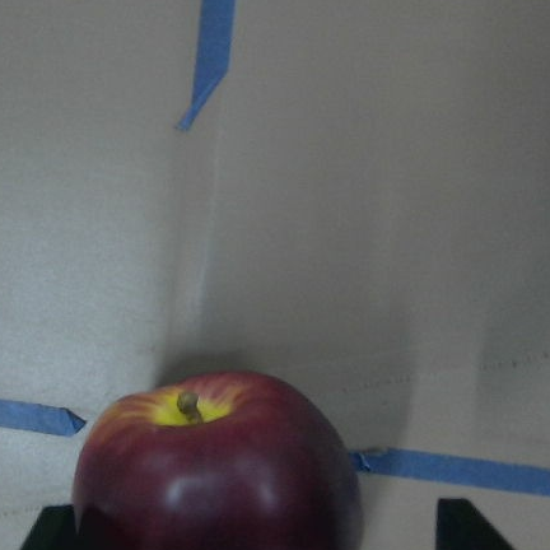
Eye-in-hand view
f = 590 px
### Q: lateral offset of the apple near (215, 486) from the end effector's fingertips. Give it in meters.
Left by 0.010 meters.

